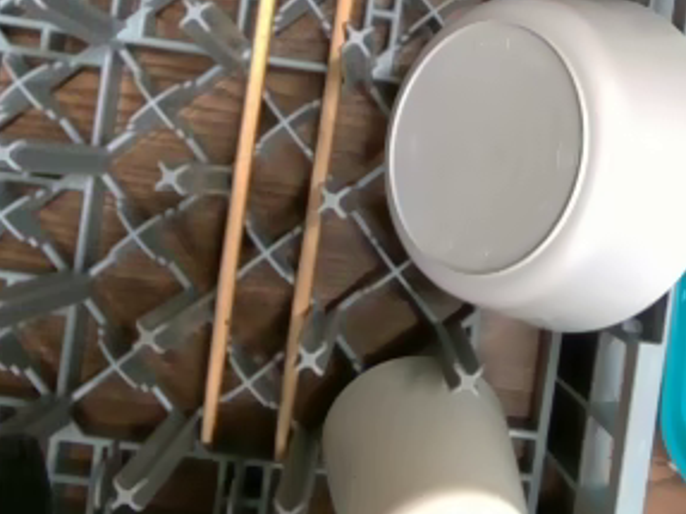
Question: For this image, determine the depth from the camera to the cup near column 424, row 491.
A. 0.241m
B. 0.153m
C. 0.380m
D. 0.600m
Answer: A

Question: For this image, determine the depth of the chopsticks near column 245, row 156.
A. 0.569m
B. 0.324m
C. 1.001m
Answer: B

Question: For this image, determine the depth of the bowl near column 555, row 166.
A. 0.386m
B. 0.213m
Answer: B

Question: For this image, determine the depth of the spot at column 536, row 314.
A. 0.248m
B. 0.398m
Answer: A

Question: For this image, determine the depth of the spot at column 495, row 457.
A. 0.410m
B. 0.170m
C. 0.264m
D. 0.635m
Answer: C

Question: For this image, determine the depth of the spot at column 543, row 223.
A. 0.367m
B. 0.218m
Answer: B

